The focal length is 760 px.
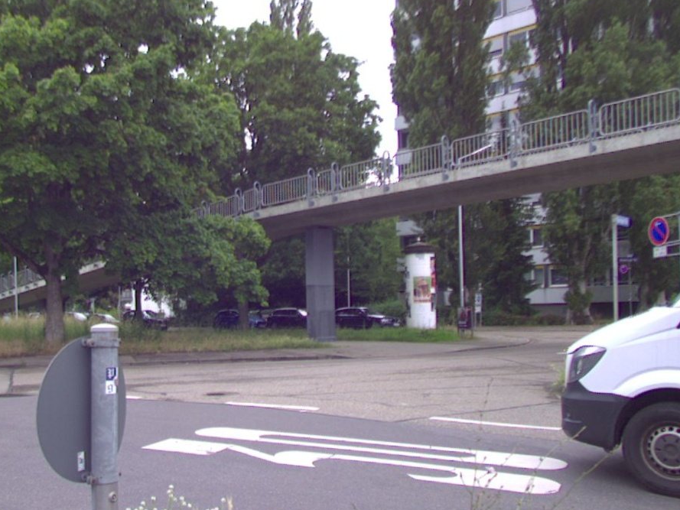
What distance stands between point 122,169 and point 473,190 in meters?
11.2

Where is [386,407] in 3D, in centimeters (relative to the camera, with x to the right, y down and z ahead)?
(63, 211, 1099)

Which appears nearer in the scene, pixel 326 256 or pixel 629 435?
pixel 629 435

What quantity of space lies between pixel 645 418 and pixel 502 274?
48.4 m

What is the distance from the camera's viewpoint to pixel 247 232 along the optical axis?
26.9 meters

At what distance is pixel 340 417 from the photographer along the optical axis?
385 inches

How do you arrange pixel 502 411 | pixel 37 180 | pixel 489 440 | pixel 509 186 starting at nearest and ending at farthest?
pixel 489 440
pixel 502 411
pixel 37 180
pixel 509 186

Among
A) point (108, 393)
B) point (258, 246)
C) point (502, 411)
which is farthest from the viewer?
point (258, 246)

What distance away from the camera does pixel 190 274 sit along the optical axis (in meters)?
23.7

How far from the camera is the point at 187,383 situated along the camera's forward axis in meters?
14.4

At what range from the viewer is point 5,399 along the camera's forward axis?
11.7 meters

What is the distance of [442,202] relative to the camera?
26449 millimetres

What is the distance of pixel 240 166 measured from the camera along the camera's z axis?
4027cm

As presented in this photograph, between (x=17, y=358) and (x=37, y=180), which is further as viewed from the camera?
(x=17, y=358)

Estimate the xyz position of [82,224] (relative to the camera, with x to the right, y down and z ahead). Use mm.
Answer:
(-7577, -926, 21700)

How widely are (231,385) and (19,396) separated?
4.00 meters

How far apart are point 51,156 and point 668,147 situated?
16.1 meters

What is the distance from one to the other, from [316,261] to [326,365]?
1053cm

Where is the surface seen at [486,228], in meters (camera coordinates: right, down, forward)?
(8.82, -1.58, 50.57)

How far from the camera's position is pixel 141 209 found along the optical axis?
25680 millimetres

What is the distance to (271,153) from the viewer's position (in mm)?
35296

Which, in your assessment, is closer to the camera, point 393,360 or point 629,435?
point 629,435

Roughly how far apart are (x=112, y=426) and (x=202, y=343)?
17.3 m
